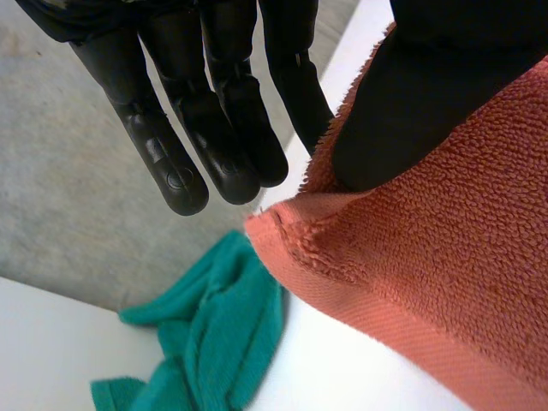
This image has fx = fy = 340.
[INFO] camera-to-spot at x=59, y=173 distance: 49 cm
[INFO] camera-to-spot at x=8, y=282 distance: 48 cm
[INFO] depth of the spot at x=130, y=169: 52 cm
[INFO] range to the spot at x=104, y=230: 53 cm
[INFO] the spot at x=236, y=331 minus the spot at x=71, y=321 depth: -16 cm
